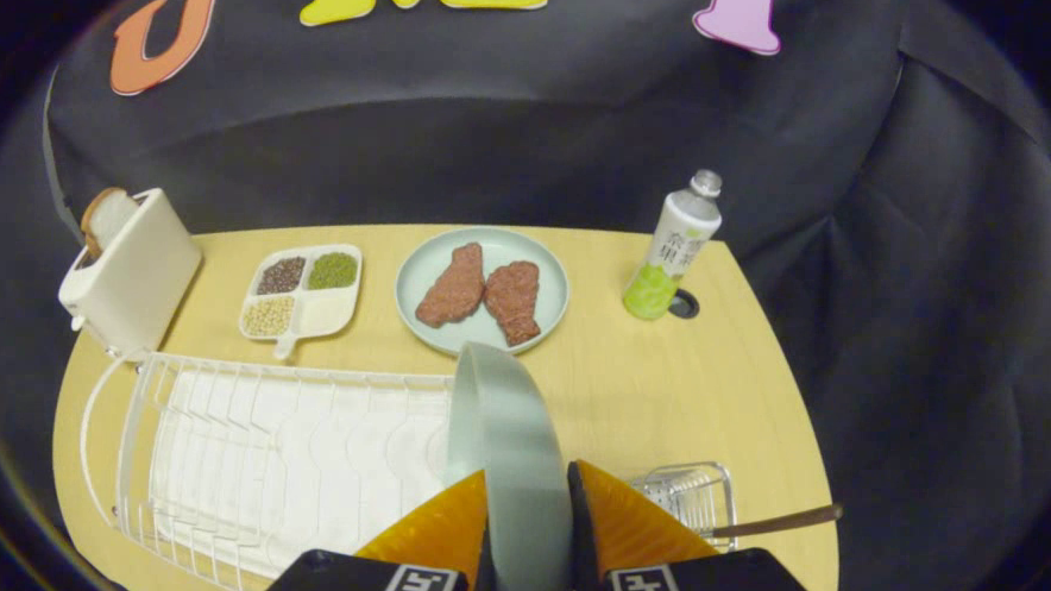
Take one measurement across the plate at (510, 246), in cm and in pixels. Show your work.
True size ≈ 21.8 cm
Edges: (396, 291), (568, 288)
Apparent size = sqrt((568 - 396)^2 + (291 - 288)^2) = 172 px
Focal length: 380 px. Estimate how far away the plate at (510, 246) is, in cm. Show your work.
Distance = focal length * true size / apparent size = 380 * 21.8 / 172 = 48.2 cm
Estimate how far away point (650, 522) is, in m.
0.095
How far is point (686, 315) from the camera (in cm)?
51.0
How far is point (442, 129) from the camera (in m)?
0.522
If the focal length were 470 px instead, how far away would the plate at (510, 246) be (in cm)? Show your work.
Distance = focal length * true size / apparent size = 470 * 21.8 / 172 = 59.6 cm
